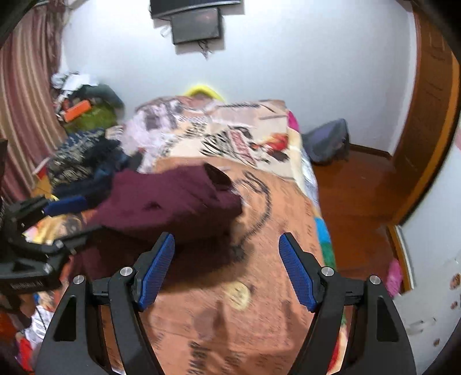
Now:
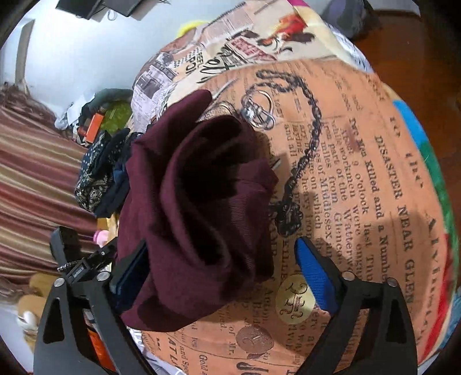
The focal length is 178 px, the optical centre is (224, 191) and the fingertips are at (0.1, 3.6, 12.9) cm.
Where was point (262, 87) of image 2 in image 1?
[244, 183]
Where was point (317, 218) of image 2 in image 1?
[252, 258]
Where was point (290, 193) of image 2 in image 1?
[241, 243]
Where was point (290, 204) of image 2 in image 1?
[239, 248]
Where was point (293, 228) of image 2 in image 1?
[239, 259]
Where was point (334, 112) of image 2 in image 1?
[278, 213]
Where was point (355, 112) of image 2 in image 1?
[289, 217]
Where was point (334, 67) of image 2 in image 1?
[289, 187]
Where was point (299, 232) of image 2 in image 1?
[242, 262]
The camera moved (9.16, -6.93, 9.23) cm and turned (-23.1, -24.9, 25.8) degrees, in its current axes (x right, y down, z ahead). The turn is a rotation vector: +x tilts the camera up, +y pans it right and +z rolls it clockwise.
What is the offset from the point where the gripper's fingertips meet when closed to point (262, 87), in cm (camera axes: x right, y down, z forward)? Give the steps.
Match in image 1: (244, 183)
Lens distortion: too large to triangulate
Estimated depth ≈ 18.5 cm
Right of the camera ≈ 4.5 cm
Down from the camera ≈ -12.5 cm
From the fingertips = (right, down, depth) - fingertips = (4.5, -12.5, 18.5) - (0.1, 3.6, 12.9) = (4.4, -16.1, 5.6) cm
Between the fingers? no
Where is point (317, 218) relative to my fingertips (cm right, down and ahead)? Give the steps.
Match in image 1: (252, 258)
Lens distortion: large, but it mostly cancels out here
With the camera's turn undone = (252, 258) rotated by (23.1, 24.9, -25.8) degrees = (353, 149)
Disparity in y = 149 - 218 = -69 px
Pixels from centre = 149 - 191 = -42 px
Depth = (focal length * move down - pixels from centre * move ahead) / disparity = (178 * (-6.93) - (-42) * 9.23) / (-69) = (-1233.54 - (-387.66)) / (-69) = -845.88 / (-69) = 12.3 cm
Right of the camera ≈ 7.1 cm
Down from the camera ≈ 2.1 cm
From the fingertips = (right, down, depth) - fingertips = (7.1, 2.1, 12.3) - (0.1, 3.6, 12.9) = (7.0, -1.5, -0.6) cm
Between the fingers? no
